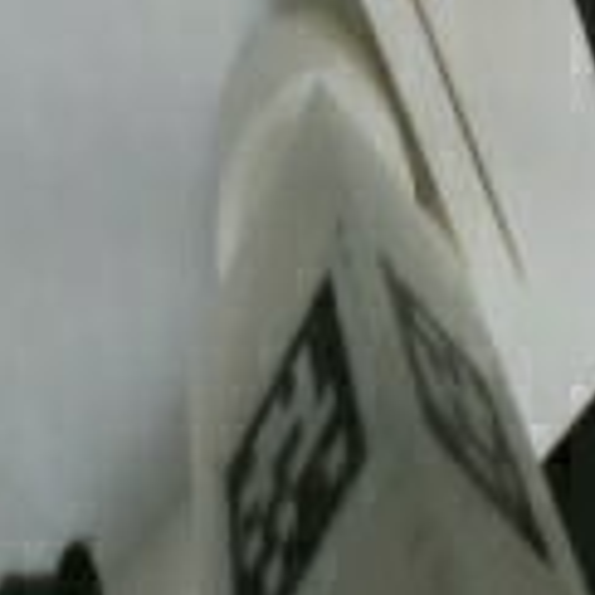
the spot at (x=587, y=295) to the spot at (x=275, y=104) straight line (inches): 2.3
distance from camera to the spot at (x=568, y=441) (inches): 6.8
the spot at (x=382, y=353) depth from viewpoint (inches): 3.1
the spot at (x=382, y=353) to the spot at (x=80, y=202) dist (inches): 3.6
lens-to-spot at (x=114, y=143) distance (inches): 5.9
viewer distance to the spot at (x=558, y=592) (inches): 3.1
